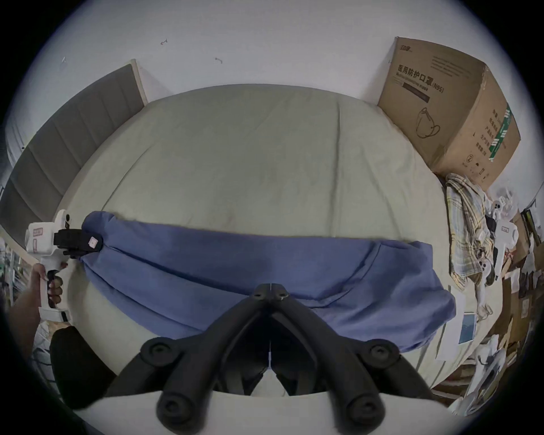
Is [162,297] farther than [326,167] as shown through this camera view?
No

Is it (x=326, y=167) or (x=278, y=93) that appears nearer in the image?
(x=326, y=167)

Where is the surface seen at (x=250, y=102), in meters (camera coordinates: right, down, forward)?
(-0.079, -0.429, 0.494)

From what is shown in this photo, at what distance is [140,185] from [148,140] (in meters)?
0.233

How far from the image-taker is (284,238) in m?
0.221

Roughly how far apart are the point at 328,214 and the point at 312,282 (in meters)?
0.110

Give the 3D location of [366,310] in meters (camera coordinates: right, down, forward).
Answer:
(0.122, 0.120, 0.163)

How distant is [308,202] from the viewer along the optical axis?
10.06 inches

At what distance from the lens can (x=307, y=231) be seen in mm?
229

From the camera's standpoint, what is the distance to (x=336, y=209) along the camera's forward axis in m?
0.250

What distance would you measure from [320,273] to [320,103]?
0.628 metres

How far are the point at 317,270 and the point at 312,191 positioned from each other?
135mm

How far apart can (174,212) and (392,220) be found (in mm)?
386

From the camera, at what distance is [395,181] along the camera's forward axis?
30.1 cm

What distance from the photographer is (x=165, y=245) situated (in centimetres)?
20.6

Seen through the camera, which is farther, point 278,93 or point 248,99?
point 278,93

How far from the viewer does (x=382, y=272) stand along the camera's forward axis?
190 millimetres

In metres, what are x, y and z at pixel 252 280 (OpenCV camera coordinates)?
(-0.025, 0.078, 0.189)

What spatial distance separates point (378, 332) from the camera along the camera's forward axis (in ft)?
0.483

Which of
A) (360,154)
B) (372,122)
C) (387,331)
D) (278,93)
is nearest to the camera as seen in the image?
(387,331)

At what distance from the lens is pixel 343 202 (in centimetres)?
25.9

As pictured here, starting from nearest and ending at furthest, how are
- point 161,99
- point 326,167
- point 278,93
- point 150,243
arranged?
point 150,243, point 326,167, point 278,93, point 161,99

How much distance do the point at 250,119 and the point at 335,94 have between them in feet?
1.938
